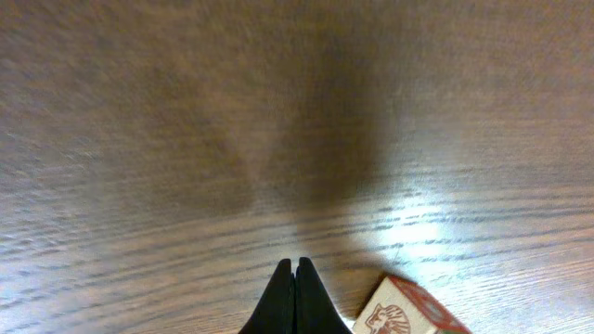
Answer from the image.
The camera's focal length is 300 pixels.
Is the surface at (147, 164) less than 3 inches away from where the picture was taken?
A: Yes
B: No
Answer:
B
the depth at the lion-printed cube @ (407, 311)?
A: 7.1 inches
B: 4.9 inches
C: 10.4 inches
Answer:
B
How far do you reckon the lion-printed cube @ (407, 311) is from the surface at (258, 106)?
A: 2.0 inches
B: 4.0 inches
Answer:
B
Tell me the distance from the viewpoint to the surface at (258, 106).
A: 2.0 inches
B: 16.4 inches
C: 8.2 inches
D: 4.1 inches
Answer:
D
